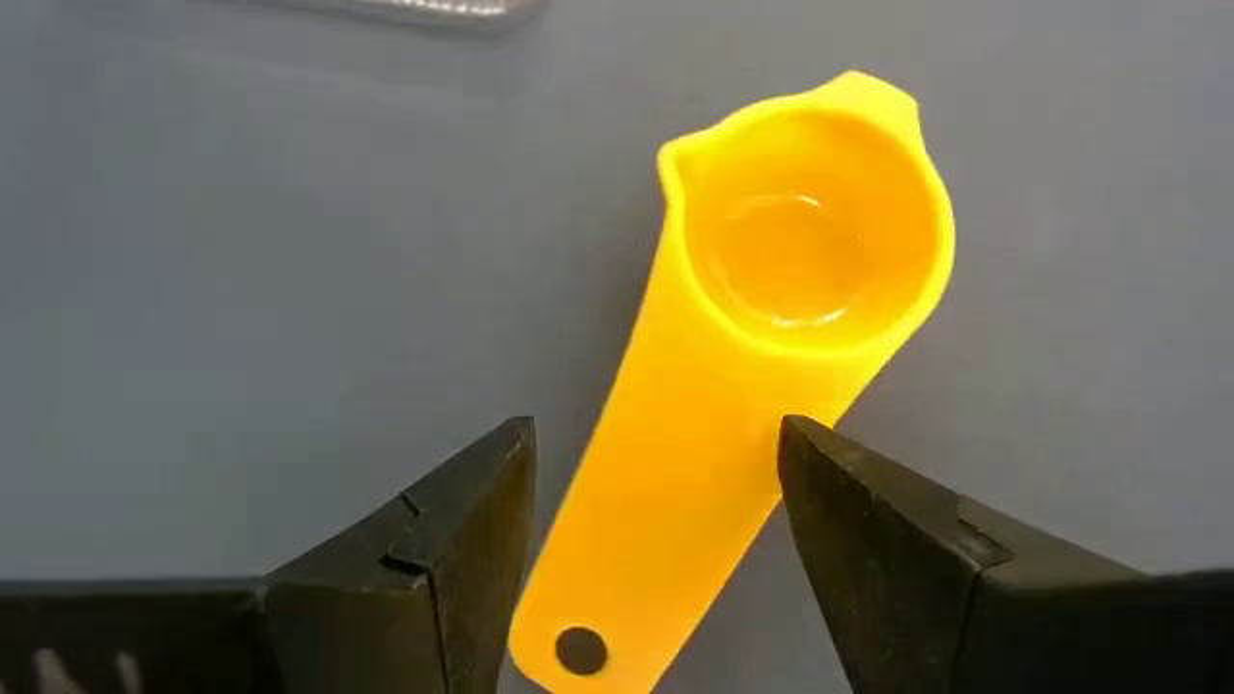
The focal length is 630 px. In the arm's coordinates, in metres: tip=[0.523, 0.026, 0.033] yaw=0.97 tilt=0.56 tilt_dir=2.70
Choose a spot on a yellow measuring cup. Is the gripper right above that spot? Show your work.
Yellow measuring cup: at (803, 257)
Where the gripper would land: (675, 452)
Gap right in the picture ≈ 0.027 m
Gap up in the picture ≈ 0.039 m
Picture right, in the arm's axes = (cos(yaw), sin(yaw)) = (cos(0.97), sin(0.97)) = (0.565, 0.825)
Picture up, in the arm's axes = (-sin(yaw), cos(yaw)) = (-0.825, 0.565)
Move = gap right × picture right + gap up × picture up = 0.027 × (0.565, 0.825) + 0.039 × (-0.825, 0.565) = (-0.017, 0.044) m
Target = tip + move = (0.523, 0.026) + (-0.017, 0.044) = (0.506, 0.070) m
Length of the move = √((-0.017)² + 0.044²) = 0.047 m
Lined up (within 0.02 m)? 0.047 ≥ 0.02, so no
